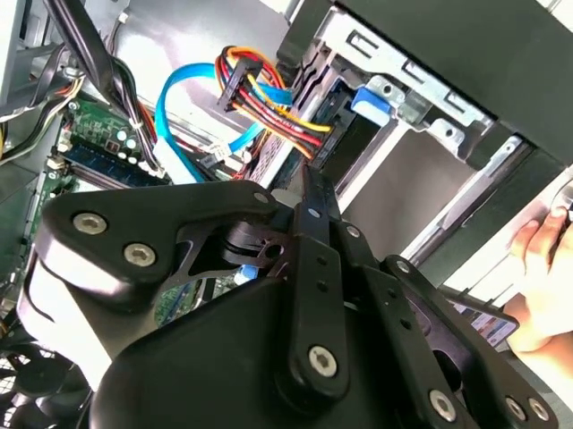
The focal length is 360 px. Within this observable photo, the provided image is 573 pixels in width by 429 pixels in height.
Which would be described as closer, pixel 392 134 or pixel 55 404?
pixel 392 134

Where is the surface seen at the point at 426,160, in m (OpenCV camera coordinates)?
(0.094, -0.035, 0.234)

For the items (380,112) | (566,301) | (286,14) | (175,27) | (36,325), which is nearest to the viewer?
(36,325)

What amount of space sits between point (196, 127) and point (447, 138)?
8.76 inches

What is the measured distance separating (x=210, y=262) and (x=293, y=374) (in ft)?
0.184

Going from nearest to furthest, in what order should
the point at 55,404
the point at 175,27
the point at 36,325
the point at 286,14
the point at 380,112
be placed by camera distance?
the point at 36,325
the point at 286,14
the point at 380,112
the point at 175,27
the point at 55,404

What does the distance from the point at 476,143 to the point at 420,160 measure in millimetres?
91

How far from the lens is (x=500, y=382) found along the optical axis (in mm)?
84

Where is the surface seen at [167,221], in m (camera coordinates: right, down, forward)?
(-0.028, 0.002, 0.083)

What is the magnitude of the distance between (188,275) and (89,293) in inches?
1.41

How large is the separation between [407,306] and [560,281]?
0.369m

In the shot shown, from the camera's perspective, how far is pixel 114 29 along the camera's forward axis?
0.885ft

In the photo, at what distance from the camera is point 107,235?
0.071 metres

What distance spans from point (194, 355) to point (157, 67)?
0.936 ft

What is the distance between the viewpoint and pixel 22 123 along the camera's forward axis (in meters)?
0.301

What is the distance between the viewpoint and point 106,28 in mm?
260

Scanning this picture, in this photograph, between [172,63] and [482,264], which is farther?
[482,264]

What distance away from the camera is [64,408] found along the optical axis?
312 millimetres

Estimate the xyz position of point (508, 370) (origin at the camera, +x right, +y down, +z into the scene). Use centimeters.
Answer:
(5.7, 4.1, 9.0)

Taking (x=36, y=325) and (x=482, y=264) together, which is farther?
(x=482, y=264)

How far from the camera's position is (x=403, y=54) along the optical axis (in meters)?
0.131

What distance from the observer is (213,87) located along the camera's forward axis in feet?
0.980

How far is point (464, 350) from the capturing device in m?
0.094
